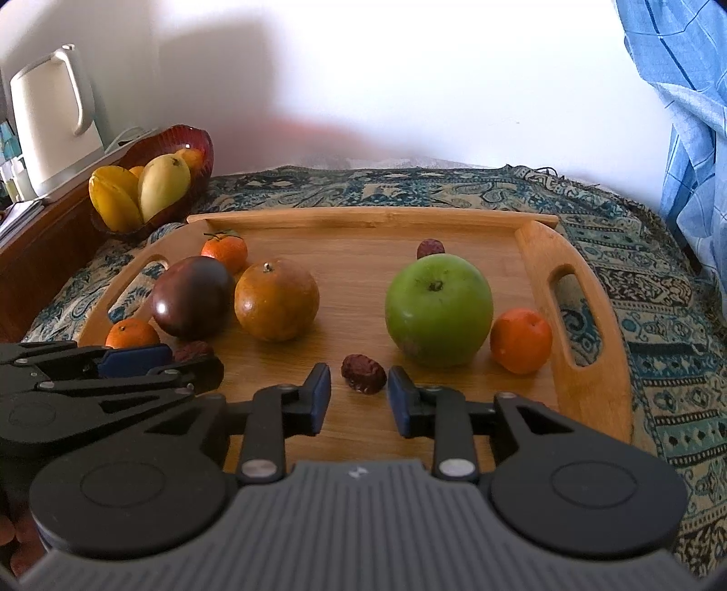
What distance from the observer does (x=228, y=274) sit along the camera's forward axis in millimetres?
223

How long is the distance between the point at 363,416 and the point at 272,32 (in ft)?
1.93

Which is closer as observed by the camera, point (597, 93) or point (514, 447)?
point (514, 447)

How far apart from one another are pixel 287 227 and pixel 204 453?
11.07 inches

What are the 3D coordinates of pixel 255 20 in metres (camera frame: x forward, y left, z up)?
(0.424, 0.178, 0.460)

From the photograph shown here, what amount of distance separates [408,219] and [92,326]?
285 mm

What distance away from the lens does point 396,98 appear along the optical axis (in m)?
0.48

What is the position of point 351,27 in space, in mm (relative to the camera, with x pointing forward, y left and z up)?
(417, 13, 414)

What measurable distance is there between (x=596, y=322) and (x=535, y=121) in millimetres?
434

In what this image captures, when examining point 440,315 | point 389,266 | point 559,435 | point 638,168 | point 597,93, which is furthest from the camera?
point 638,168

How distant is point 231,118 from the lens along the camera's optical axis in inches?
21.82

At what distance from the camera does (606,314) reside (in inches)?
6.20

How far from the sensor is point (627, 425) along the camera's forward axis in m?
0.11

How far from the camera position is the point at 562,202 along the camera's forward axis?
0.35 meters

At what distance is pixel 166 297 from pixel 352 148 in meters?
0.45

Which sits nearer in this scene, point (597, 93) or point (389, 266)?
point (389, 266)

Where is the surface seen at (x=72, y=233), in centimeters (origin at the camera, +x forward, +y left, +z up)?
(39.9, 46.7, 9.1)

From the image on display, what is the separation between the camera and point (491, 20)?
1.182 ft

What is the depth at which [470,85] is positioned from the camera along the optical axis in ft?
1.45

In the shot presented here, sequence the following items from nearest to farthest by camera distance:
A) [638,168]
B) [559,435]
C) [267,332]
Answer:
[559,435], [267,332], [638,168]

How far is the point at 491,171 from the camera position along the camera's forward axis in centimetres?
46.1

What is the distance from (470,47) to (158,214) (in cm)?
51.0

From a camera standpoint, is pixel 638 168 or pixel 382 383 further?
pixel 638 168
